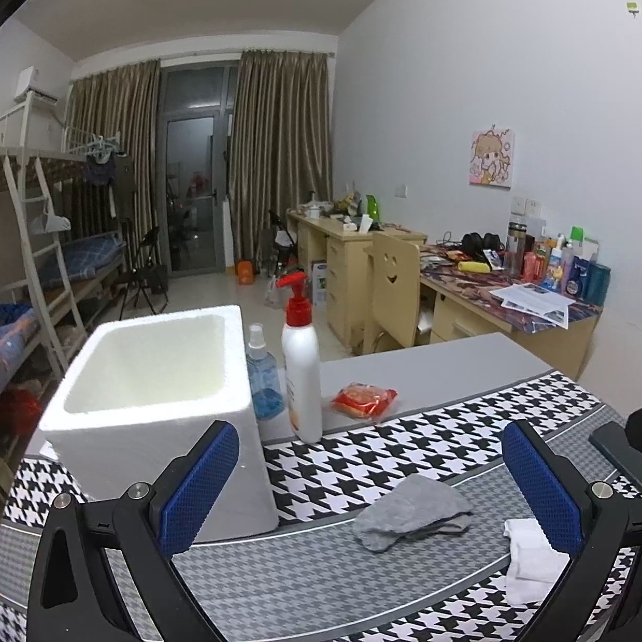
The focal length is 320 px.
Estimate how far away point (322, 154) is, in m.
3.351
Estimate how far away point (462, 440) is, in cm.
38.5
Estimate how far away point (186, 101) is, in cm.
255.3
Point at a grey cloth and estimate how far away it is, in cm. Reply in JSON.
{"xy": [423, 507], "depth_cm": 26.3}
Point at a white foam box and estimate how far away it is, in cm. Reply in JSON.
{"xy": [149, 383], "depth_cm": 29.7}
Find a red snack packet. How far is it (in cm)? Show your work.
Pixel: (362, 402)
Opposite edges: (334, 397), (388, 406)
Span in the image = sqrt((388 - 334)^2 + (406 - 397)^2) = 55 px
True span ≈ 7.5 cm
Depth = focal length * true span / span in the image = 320 * 7.5 / 55 = 43.6 cm
